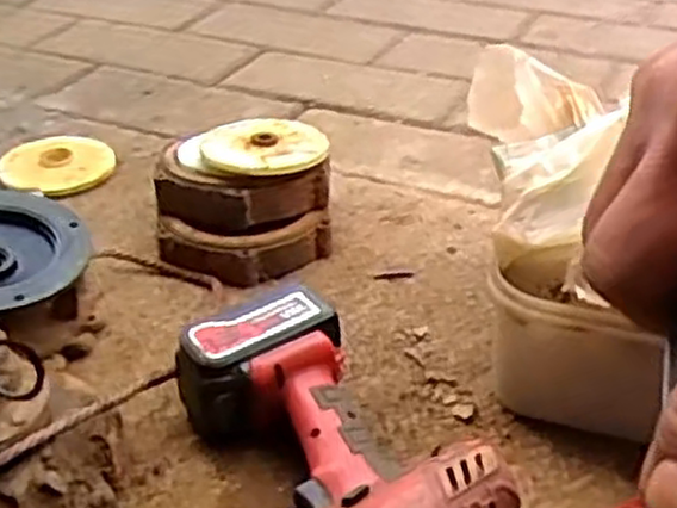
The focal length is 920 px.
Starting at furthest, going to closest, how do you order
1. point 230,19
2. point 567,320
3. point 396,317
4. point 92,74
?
point 230,19, point 92,74, point 396,317, point 567,320

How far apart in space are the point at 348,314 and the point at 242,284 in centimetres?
9.2

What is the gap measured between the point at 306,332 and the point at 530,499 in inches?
6.73

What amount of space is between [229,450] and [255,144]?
27.7 cm

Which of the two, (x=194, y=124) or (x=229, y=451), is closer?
(x=229, y=451)

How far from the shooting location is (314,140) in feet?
2.542

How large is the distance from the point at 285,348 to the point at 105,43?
795mm

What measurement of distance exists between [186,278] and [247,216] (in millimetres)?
72

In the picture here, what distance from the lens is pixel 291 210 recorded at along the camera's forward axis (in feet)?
2.502

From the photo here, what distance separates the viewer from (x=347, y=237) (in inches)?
31.55

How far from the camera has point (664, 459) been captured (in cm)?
21.0

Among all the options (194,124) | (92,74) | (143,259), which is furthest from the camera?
(92,74)

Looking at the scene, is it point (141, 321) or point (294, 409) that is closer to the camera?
point (294, 409)

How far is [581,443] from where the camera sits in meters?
0.598

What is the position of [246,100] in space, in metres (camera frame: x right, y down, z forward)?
(-0.107, -0.178, 1.062)

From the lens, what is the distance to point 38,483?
0.519m

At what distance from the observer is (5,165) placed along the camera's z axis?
0.899 m

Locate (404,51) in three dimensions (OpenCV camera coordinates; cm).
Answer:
(8.7, -26.7, 121.2)

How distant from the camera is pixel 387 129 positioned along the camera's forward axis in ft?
3.276

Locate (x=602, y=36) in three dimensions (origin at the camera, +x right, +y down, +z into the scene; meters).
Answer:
(0.351, -0.290, 1.228)

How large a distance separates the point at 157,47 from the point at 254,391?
0.771 meters

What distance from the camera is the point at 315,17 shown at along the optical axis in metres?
1.343

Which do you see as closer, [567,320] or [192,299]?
[567,320]
